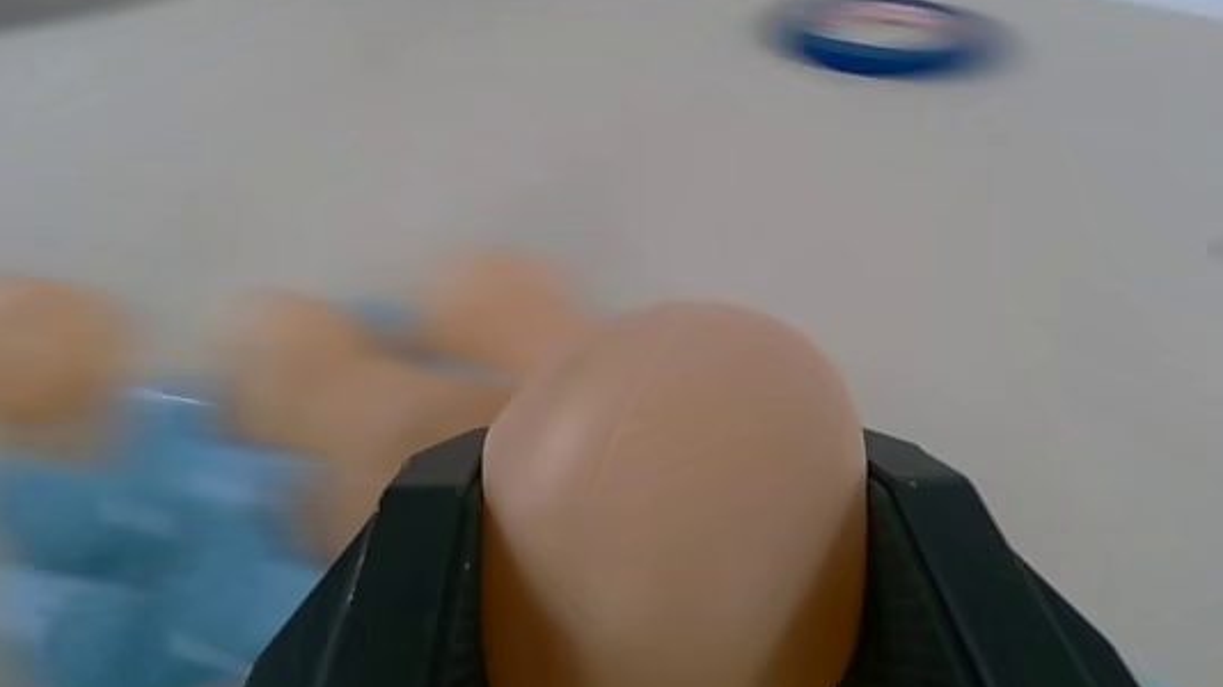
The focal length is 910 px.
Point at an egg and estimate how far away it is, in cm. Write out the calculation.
Position in the image: (674, 468)
Edge pixels: (484, 542), (864, 542)
Size in the image = 864 - 484 = 380 px
True size ≈ 3.3 cm
Distance = focal length · true size / size in the image = 910 · 3.3 / 380 = 7.9 cm
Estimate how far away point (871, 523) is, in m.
0.079
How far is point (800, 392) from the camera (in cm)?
8.2
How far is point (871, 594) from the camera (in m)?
0.078
